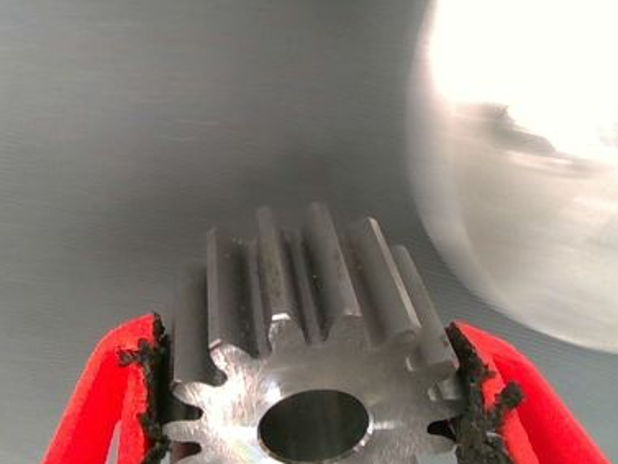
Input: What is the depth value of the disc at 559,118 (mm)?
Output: 140 mm
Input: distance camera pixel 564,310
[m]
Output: 0.167 m
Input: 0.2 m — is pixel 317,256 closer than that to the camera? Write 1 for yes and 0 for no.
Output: 1
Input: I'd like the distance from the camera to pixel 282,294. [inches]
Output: 3.2 in
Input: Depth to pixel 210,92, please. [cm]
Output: 12.7 cm
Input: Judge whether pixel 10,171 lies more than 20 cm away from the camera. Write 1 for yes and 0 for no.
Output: 0
